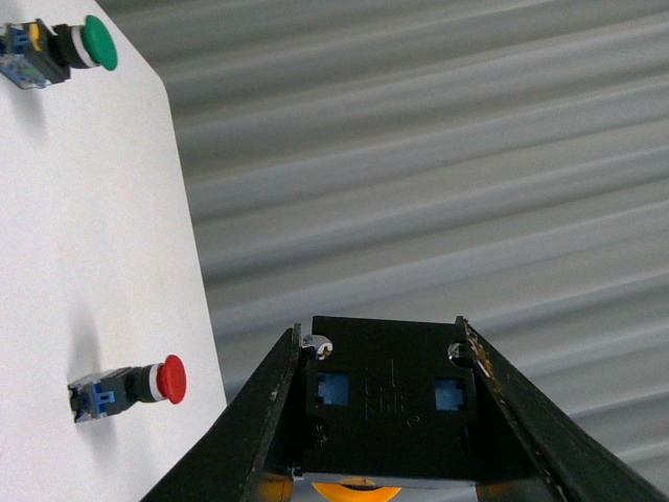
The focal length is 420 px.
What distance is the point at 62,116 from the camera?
14.62 inches

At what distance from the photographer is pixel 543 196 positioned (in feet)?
3.108

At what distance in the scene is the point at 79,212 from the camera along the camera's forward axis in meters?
0.367

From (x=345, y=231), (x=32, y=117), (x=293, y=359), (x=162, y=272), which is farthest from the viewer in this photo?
(x=345, y=231)

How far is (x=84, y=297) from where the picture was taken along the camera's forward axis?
34.6cm

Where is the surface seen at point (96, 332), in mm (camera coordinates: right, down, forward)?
(-202, 63, 352)

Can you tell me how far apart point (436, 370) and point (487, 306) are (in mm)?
914

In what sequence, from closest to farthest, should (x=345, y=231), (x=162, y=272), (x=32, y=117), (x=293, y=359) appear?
1. (x=293, y=359)
2. (x=32, y=117)
3. (x=162, y=272)
4. (x=345, y=231)

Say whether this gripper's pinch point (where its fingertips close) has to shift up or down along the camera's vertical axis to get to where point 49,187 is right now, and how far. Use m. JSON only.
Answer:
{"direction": "up", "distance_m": 0.077}

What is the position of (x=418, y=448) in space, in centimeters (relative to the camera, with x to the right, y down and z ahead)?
(1.5, 3.4, 7.4)

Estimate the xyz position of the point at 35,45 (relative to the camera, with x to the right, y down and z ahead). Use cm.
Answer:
(-20.5, -14.5, 28.4)

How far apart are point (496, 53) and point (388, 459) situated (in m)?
1.066

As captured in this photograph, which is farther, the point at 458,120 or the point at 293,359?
the point at 458,120

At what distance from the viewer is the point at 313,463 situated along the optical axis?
74mm

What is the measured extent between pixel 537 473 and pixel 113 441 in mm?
371

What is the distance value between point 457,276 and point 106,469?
30.13 inches

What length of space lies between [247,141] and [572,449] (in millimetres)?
910

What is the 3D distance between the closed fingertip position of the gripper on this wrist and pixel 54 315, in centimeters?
29.4

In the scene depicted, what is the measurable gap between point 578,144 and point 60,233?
1.032m

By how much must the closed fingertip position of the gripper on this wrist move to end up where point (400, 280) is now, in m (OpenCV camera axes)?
(0.138, 0.030, 0.816)

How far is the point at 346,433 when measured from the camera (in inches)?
2.98

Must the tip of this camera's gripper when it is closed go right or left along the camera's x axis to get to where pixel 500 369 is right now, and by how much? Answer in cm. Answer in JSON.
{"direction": "right", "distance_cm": 2.3}

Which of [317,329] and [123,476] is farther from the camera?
[123,476]

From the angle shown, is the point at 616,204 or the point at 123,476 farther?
the point at 616,204

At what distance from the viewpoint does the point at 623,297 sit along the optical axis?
3.148ft

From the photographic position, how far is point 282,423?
6.9 cm

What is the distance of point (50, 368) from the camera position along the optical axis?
0.934 feet
